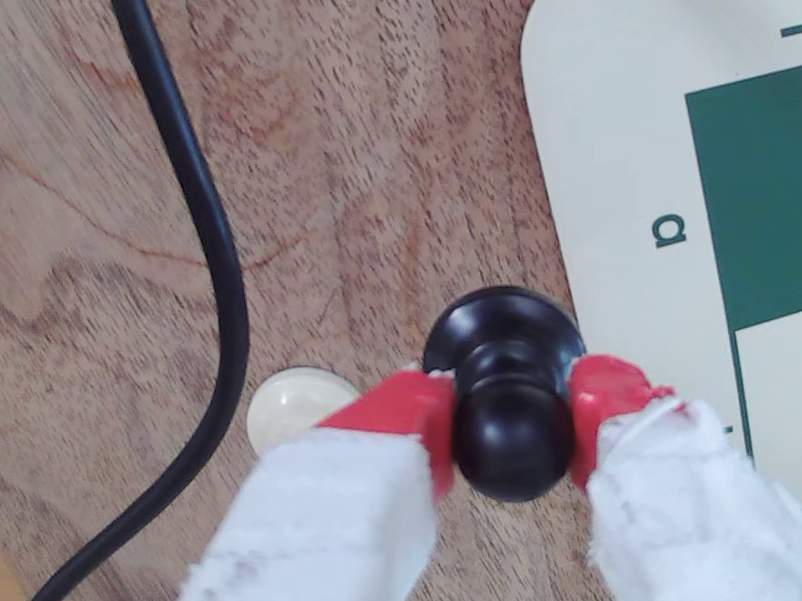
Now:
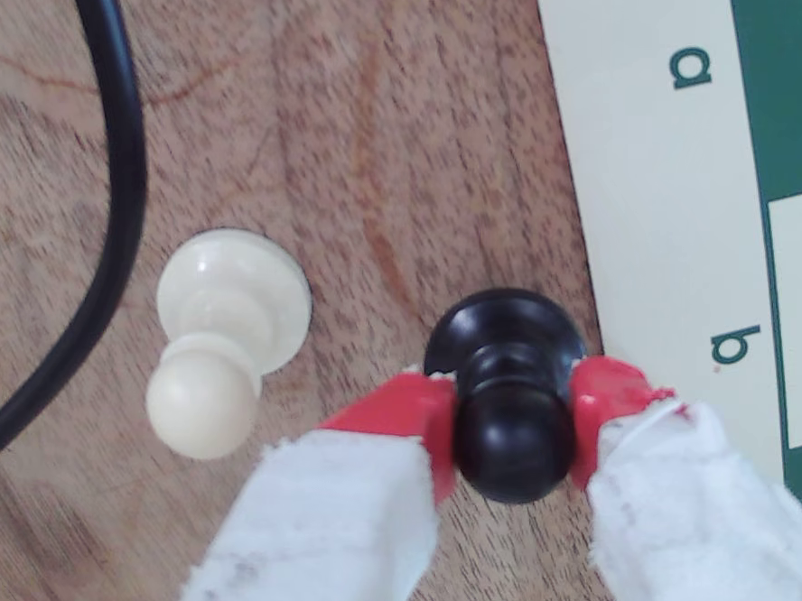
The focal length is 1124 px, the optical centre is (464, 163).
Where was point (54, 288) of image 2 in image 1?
[158, 414]
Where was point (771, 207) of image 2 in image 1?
[738, 334]
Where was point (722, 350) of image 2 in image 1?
hidden
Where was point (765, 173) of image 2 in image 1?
[732, 309]
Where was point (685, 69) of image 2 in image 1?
[664, 231]
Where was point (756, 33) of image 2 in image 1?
[721, 200]
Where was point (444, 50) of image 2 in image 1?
[472, 225]
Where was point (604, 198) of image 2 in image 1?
[602, 334]
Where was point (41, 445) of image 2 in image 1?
[146, 537]
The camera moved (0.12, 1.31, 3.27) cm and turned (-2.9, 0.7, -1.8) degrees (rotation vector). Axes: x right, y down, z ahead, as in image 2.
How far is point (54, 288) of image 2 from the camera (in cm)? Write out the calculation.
Match in image 1: (158, 414)
Lens distortion: too large to triangulate
Depth ≈ 13.1 cm
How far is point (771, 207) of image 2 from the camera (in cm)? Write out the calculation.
Match in image 1: (738, 334)
Lens distortion: too large to triangulate
Depth ≈ 13.0 cm
